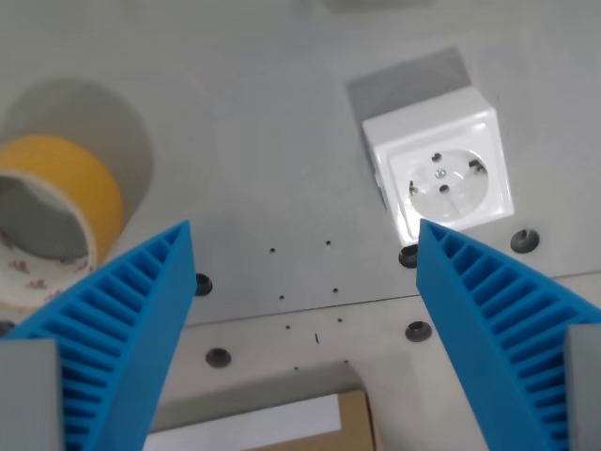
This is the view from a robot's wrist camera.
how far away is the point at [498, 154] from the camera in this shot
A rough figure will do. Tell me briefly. Estimated at 29 cm.
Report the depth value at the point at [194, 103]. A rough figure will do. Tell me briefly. Roughly 32 cm from the viewpoint.
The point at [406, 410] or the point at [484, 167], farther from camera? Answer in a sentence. That would be the point at [406, 410].
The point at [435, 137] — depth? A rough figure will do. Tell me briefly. Looks like 28 cm.
